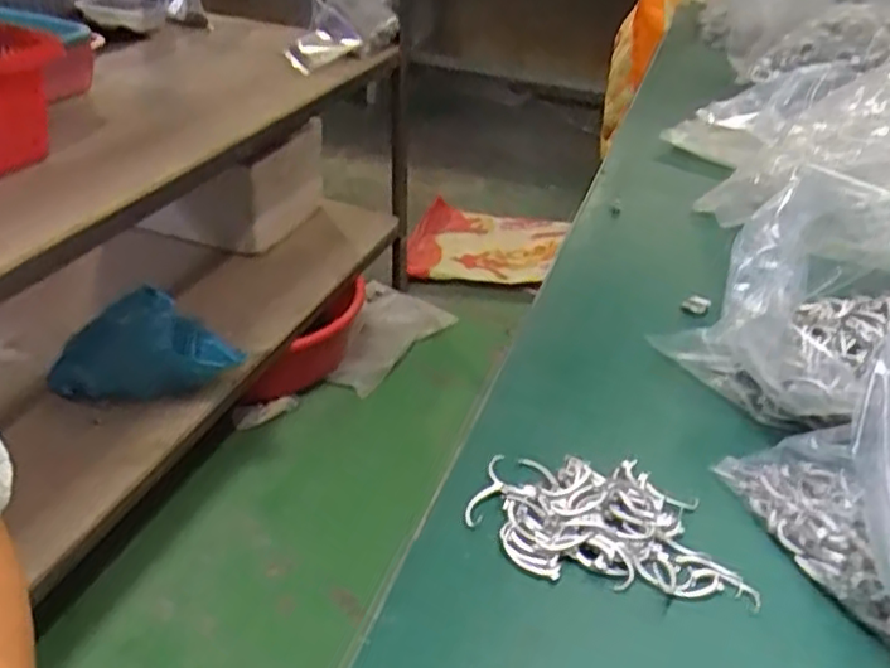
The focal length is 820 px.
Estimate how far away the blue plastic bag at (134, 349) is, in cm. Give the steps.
Endpoints: (47, 380), (245, 356)
Real size ≈ 29.5 cm
Apparent size = √((245 - 47)² + (380 - 356)²) = 199 px
Distance from the camera = focal length · real size / apparent size = 820 · 29.5 / 199 = 121.6 cm
